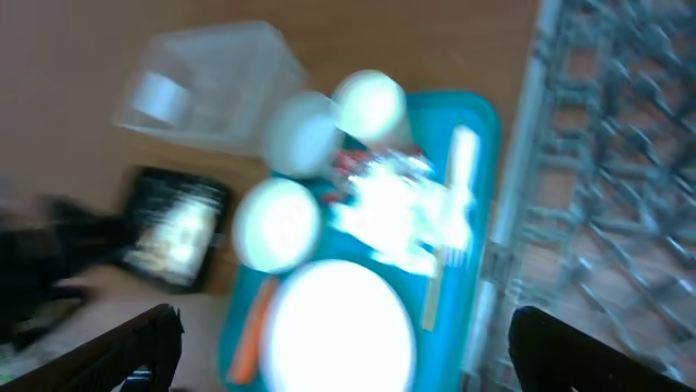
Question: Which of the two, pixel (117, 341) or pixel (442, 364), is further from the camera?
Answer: pixel (442, 364)

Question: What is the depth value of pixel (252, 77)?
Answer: ~0.488 metres

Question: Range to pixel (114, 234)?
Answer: ~0.305 metres

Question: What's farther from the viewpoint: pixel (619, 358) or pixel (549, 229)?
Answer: pixel (549, 229)

